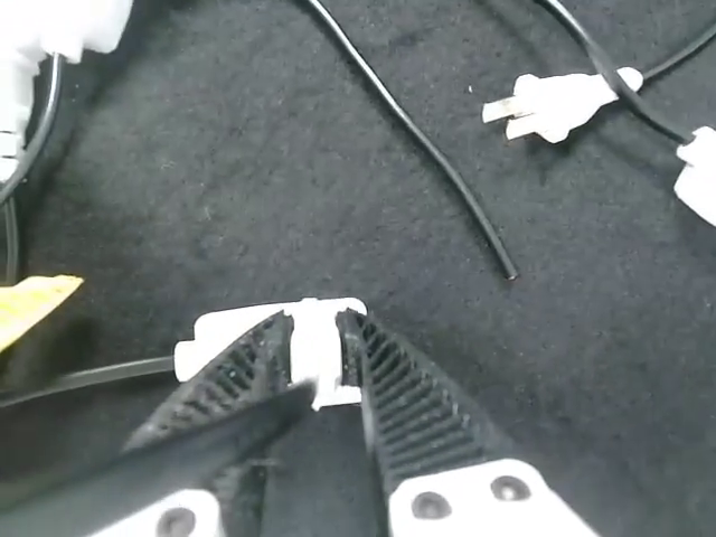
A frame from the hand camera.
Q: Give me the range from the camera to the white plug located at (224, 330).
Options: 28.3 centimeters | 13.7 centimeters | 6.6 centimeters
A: 13.7 centimeters
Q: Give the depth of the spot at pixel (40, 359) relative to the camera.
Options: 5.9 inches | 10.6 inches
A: 5.9 inches
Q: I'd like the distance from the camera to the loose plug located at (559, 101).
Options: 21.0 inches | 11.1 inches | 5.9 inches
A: 5.9 inches
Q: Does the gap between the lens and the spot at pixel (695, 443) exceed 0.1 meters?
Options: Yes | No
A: Yes
